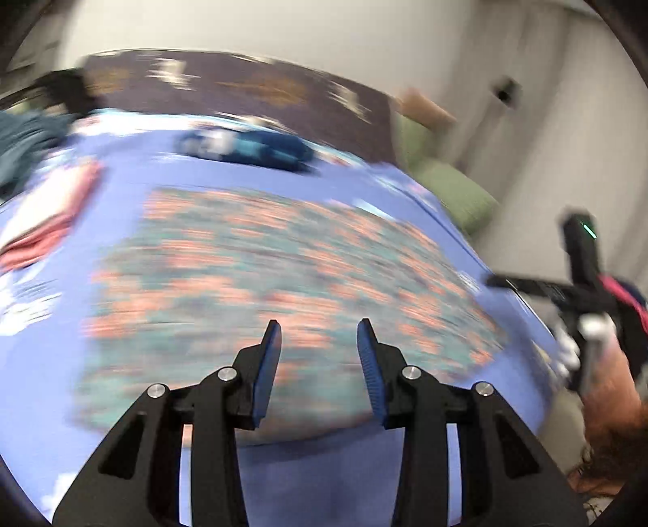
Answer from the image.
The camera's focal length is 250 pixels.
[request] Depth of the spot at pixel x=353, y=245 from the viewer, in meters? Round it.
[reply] 0.32 m.
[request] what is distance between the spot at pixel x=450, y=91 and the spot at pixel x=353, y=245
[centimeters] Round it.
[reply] 184 cm.
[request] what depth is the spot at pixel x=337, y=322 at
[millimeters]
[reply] 202 mm.
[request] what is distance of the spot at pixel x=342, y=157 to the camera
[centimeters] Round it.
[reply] 101 cm.
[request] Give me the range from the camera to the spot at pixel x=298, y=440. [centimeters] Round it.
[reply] 12 cm.
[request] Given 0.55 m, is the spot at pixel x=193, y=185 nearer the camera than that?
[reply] Yes.
